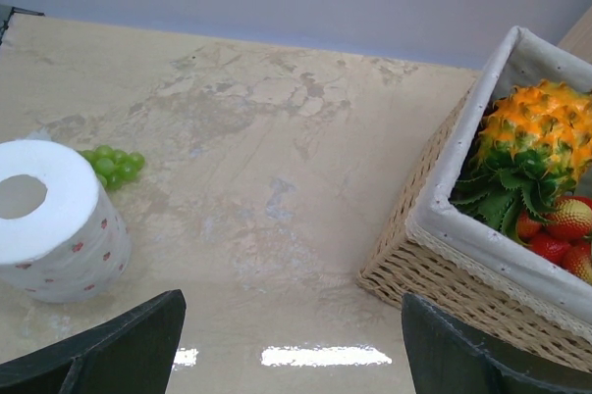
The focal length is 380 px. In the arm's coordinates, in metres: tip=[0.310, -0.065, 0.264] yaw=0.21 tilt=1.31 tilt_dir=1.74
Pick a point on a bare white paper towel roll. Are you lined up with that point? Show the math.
Bare white paper towel roll: at (61, 239)
Spot straight below the gripper: (260, 377)
Error right in the picture ≈ -0.156 m
Error up in the picture ≈ 0.078 m
Picture right, in the arm's axes = (cos(yaw), sin(yaw)) = (cos(0.21), sin(0.21)) = (0.978, 0.208)
Picture up, in the arm's axes = (-sin(yaw), cos(yaw)) = (-0.208, 0.978)
Move = error right × picture right + error up × picture up = -0.156 × (0.978, 0.208) + 0.078 × (-0.208, 0.978) = (-0.169, 0.044) m
Target = tip + move = (0.310, -0.065) + (-0.169, 0.044) = (0.141, -0.021) m
Length of the move = √((-0.169)² + 0.044²) = 0.175 m
Lined up (within 0.02 m)? 0.175 ≥ 0.02, so no
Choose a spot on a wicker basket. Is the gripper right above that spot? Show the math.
Wicker basket: at (401, 267)
Spot straight below the gripper: (260, 377)
Error right in the picture ≈ 0.120 m
Error up in the picture ≈ 0.090 m
Picture right, in the arm's axes = (cos(yaw), sin(yaw)) = (cos(0.21), sin(0.21)) = (0.978, 0.208)
Picture up, in the arm's axes = (-sin(yaw), cos(yaw)) = (-0.208, 0.978)
Move = error right × picture right + error up × picture up = 0.120 × (0.978, 0.208) + 0.090 × (-0.208, 0.978) = (0.099, 0.113) m
Target = tip + move = (0.310, -0.065) + (0.099, 0.113) = (0.409, 0.048) m
Length of the move = √(0.099² + 0.113²) = 0.150 m
Lined up (within 0.02 m)? 0.150 ≥ 0.02, so no
